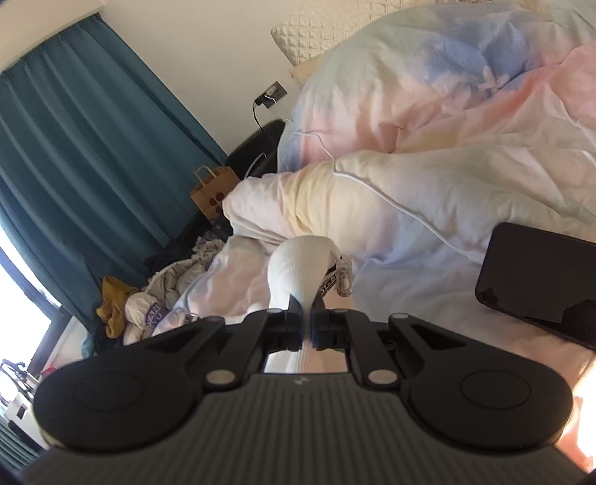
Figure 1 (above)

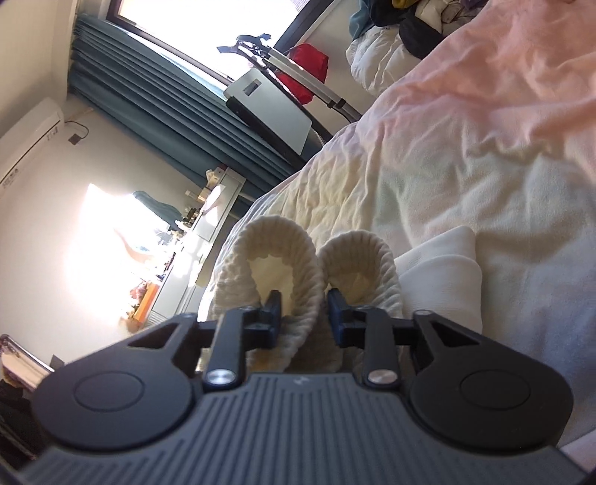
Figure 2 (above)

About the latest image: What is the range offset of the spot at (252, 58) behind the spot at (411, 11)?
About 43.2 cm further away.
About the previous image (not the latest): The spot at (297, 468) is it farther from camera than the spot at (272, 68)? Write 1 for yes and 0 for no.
0
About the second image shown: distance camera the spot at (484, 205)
17.2 cm or so.
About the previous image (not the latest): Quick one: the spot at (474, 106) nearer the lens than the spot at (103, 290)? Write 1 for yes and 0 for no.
1
